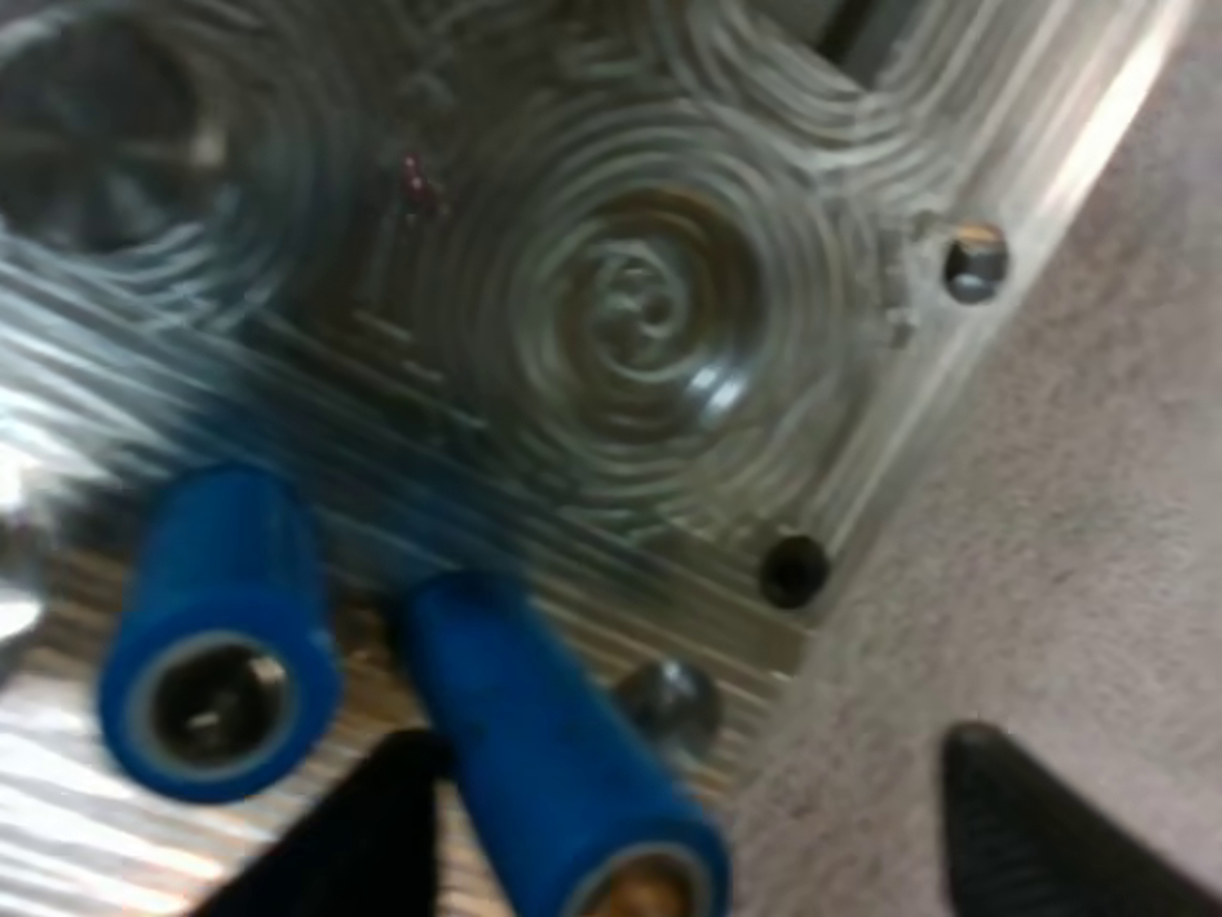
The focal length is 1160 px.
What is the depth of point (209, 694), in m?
0.093
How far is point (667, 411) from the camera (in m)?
0.147
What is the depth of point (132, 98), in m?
0.119
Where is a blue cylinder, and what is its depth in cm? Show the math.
Position in the image: (545, 747)
Endpoints: (476, 829), (617, 713)
Apparent span = √((617 − 476)² + (829 − 713)²) = 183 px
True span ≈ 1.7 cm
Depth = focal length × true span / apparent span = 1160 × 1.7 / 183 = 10.8 cm
